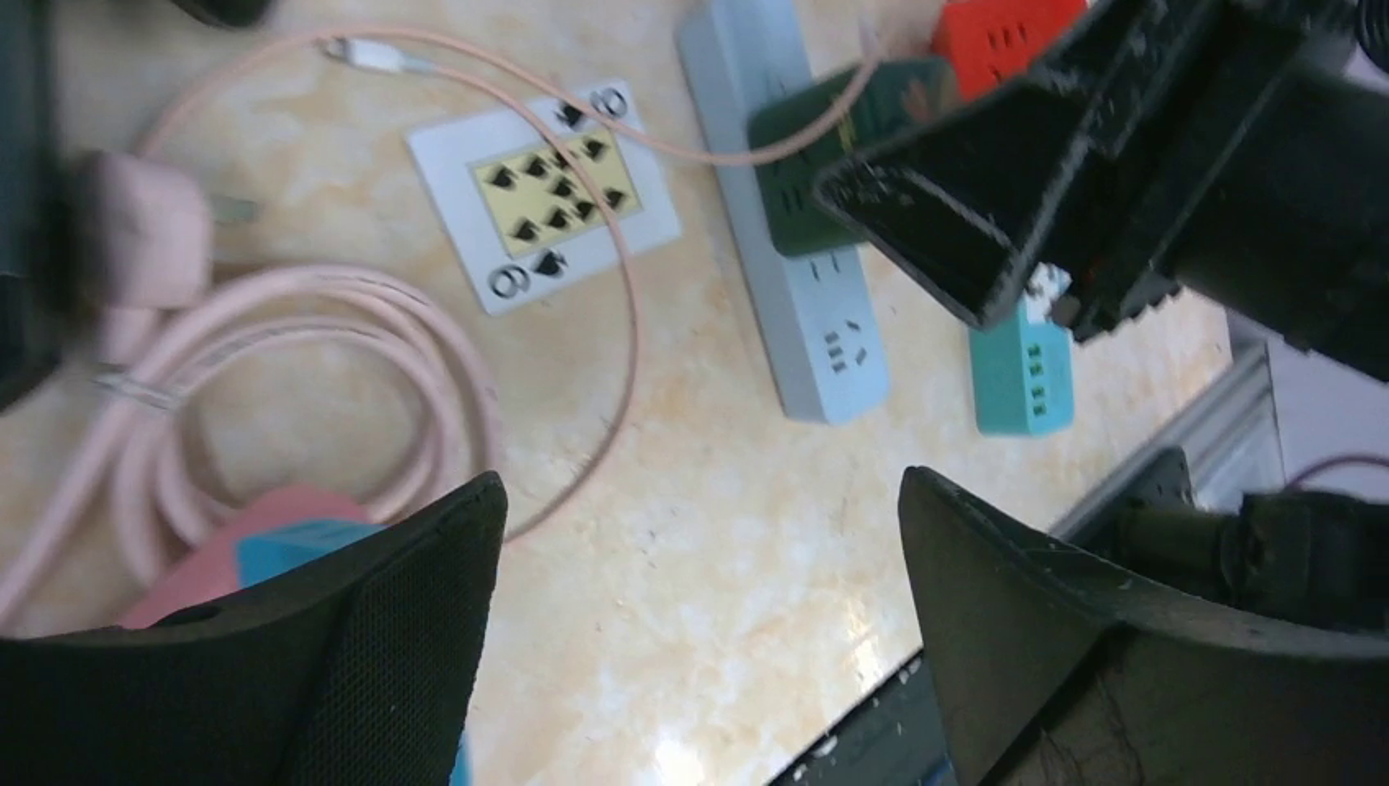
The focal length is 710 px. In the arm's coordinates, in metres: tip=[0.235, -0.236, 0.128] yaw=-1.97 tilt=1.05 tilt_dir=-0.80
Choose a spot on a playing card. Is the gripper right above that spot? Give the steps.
Playing card: at (518, 208)
Where the gripper would land: (514, 464)
Error right in the image ≈ -0.002 m
Error up in the image ≈ 0.088 m
Image right, in the arm's axes = (cos(yaw), sin(yaw)) = (cos(-1.97), sin(-1.97)) = (-0.389, -0.921)
Image up, in the arm's axes = (-sin(yaw), cos(yaw)) = (0.921, -0.389)
Move = error right × image right + error up × image up = -0.002 × (-0.389, -0.921) + 0.088 × (0.921, -0.389) = (0.082, -0.032) m
Goal = tip + move = (0.235, -0.236) + (0.082, -0.032) = (0.317, -0.268) m
Length of the move = √(0.082² + (-0.032)²) = 0.088 m
Lined up (within 0.02 m)? 0.088 ≥ 0.02, so no
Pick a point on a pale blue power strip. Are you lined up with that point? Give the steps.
Pale blue power strip: at (744, 61)
Where the gripper would land: (514, 464)
Error right in the image ≈ 0.077 m
Error up in the image ≈ 0.155 m
Image right, in the arm's axes = (cos(yaw), sin(yaw)) = (cos(-1.97), sin(-1.97)) = (-0.389, -0.921)
Image up, in the arm's axes = (-sin(yaw), cos(yaw)) = (0.921, -0.389)
Move = error right × image right + error up × image up = 0.077 × (-0.389, -0.921) + 0.155 × (0.921, -0.389) = (0.113, -0.131) m
Goal = tip + move = (0.235, -0.236) + (0.113, -0.131) = (0.348, -0.367) m
Length of the move = √(0.113² + (-0.131)²) = 0.173 m
Lined up (within 0.02 m)? 0.173 ≥ 0.02, so no
